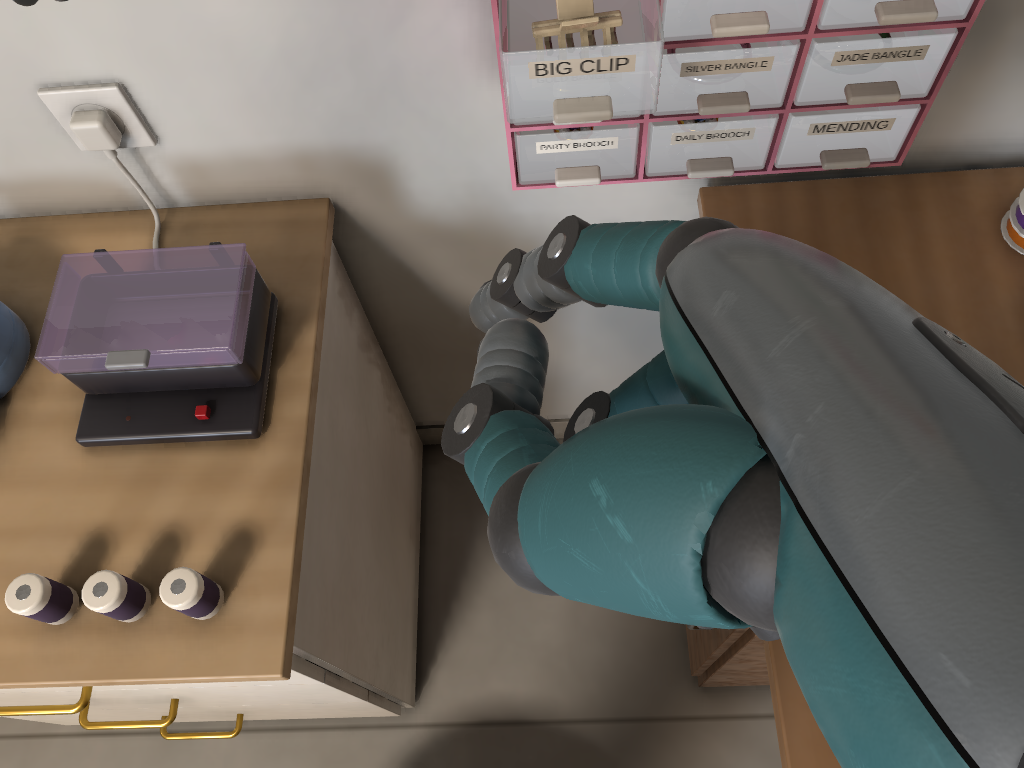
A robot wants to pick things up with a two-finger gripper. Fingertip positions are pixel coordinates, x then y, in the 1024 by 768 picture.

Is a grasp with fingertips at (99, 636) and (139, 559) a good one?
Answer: Yes

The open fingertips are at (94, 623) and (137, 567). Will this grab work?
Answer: Yes

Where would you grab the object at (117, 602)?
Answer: [[101, 627], [135, 568]]

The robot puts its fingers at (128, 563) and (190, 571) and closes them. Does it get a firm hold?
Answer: No

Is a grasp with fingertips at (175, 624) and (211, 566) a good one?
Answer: Yes

